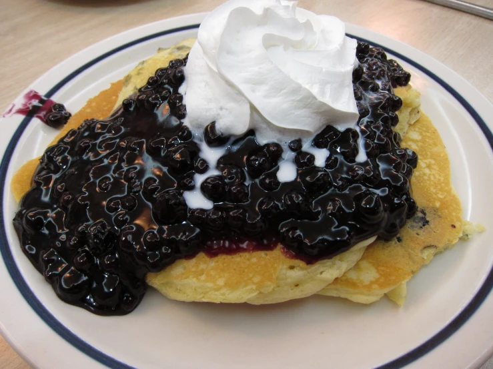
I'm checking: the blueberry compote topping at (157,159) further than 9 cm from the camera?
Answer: yes
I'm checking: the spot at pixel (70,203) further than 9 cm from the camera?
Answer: yes
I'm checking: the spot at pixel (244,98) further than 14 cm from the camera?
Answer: yes
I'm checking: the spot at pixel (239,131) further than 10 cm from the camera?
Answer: yes
